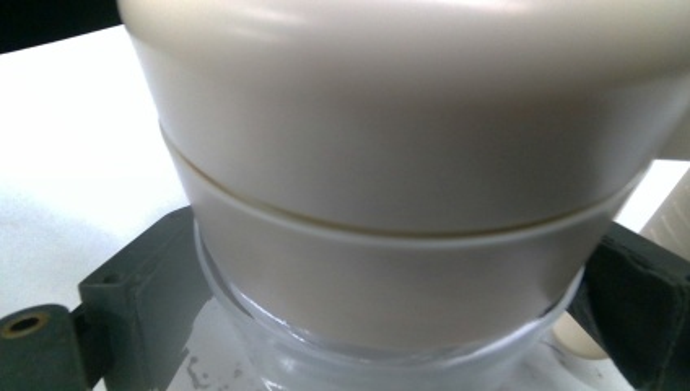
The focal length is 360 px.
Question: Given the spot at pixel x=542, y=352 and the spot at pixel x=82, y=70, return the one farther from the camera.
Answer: The spot at pixel x=82, y=70

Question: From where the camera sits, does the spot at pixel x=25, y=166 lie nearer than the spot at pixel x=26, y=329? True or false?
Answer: False

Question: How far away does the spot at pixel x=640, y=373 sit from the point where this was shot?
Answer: 6.5 centimetres

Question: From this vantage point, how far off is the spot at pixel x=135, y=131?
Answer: 22.7 centimetres

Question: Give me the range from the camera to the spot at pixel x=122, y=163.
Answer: 20.3 centimetres

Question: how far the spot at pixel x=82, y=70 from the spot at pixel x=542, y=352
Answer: 37.2 centimetres

